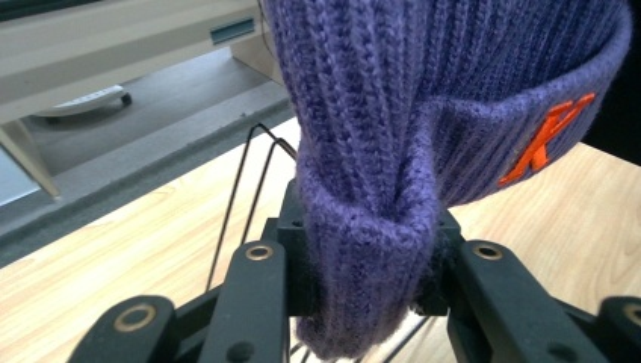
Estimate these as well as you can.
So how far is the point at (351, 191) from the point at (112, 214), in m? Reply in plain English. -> The straight-line distance between the point at (351, 191) and the point at (112, 214) is 0.45m.
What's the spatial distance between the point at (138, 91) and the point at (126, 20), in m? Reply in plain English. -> As the crow flies, the point at (138, 91) to the point at (126, 20) is 0.70m.
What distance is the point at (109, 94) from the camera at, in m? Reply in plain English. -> From the viewpoint of this photo, the point at (109, 94) is 1.56m away.
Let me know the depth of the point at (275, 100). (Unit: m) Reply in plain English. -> Measured from the camera, the point at (275, 100) is 1.66m away.
